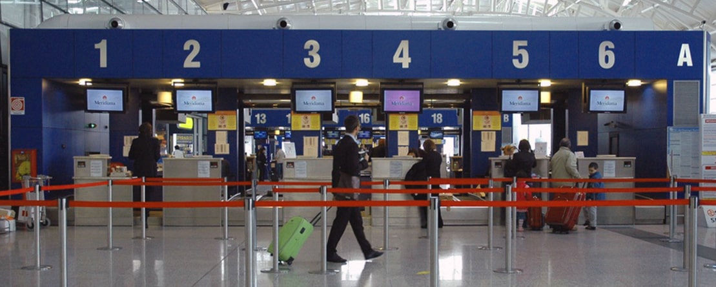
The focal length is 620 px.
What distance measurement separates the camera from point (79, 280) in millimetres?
6273

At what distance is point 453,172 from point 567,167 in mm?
11457

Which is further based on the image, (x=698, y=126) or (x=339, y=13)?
(x=339, y=13)

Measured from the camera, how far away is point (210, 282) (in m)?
6.13

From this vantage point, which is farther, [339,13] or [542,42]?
[339,13]

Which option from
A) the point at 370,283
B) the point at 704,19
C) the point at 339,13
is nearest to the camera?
the point at 370,283

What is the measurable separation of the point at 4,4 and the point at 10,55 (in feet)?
7.47

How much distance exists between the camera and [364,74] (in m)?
11.5

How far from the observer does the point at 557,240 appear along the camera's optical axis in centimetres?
924

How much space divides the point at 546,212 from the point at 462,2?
22907 millimetres

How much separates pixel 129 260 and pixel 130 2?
14.7 m

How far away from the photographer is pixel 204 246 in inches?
337

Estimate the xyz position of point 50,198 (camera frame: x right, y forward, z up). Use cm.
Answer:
(-583, 1183, -105)

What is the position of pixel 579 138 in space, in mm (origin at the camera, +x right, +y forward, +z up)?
(4915, 13828, 122)

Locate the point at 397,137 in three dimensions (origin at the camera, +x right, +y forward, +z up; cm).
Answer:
(85, 1337, 13)

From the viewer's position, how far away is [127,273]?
6.61 meters

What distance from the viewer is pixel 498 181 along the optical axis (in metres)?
11.6

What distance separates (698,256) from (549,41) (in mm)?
4925

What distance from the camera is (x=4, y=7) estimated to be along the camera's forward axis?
42.1ft

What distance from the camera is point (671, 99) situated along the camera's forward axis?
11.5 metres

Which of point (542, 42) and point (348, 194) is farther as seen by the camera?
point (542, 42)

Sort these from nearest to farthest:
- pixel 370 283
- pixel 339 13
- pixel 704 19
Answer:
pixel 370 283
pixel 704 19
pixel 339 13

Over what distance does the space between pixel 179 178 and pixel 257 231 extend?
2.09 metres
